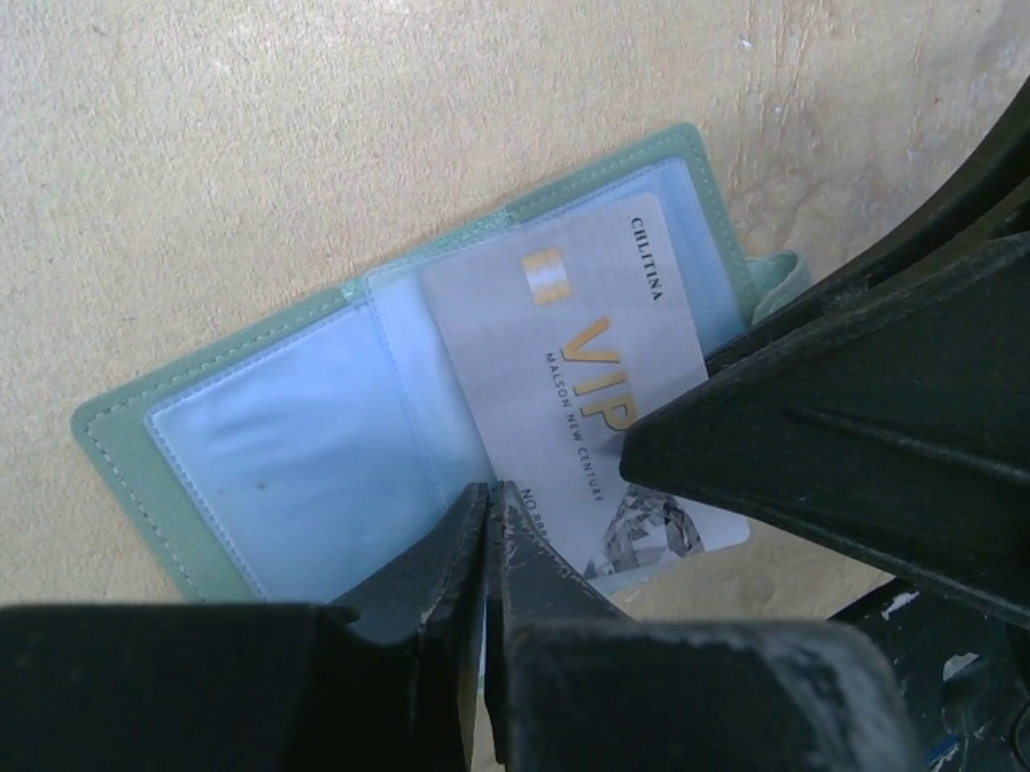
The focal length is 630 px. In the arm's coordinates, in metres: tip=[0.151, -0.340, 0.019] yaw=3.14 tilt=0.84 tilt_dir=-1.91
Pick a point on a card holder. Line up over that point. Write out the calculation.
Card holder: pixel (280, 459)
Going straight down, the gripper lands at: (480, 491)
Gap right in the picture ≈ -0.045 m
Gap up in the picture ≈ 0.011 m
Picture right, in the arm's axes = (cos(yaw), sin(yaw)) = (cos(3.14), sin(3.14)) = (-1.000, 0.002)
Picture up, in the arm's axes = (-sin(yaw), cos(yaw)) = (-0.002, -1.000)
Move = gap right × picture right + gap up × picture up = -0.045 × (-1.000, 0.002) + 0.011 × (-0.002, -1.000) = (0.045, -0.011) m
New position = tip + move = (0.151, -0.340) + (0.045, -0.011) = (0.196, -0.351) m
Distance to move = √(0.045² + (-0.011)²) = 0.046 m
Lined up already (within 0.02 m)? 0.046 ≥ 0.02, so no
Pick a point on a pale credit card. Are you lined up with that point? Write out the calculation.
Pale credit card: pixel (564, 314)
Going straight down, the gripper lands at: (480, 491)
Gap right in the picture ≈ 0.017 m
Gap up in the picture ≈ 0.043 m
Picture right, in the arm's axes = (cos(yaw), sin(yaw)) = (cos(3.14), sin(3.14)) = (-1.000, 0.002)
Picture up, in the arm's axes = (-sin(yaw), cos(yaw)) = (-0.002, -1.000)
Move = gap right × picture right + gap up × picture up = 0.017 × (-1.000, 0.002) + 0.043 × (-0.002, -1.000) = (-0.017, -0.043) m
New position = tip + move = (0.151, -0.340) + (-0.017, -0.043) = (0.134, -0.383) m
Distance to move = √((-0.017)² + (-0.043)²) = 0.046 m
Lined up (within 0.02 m)? 0.046 ≥ 0.02, so no
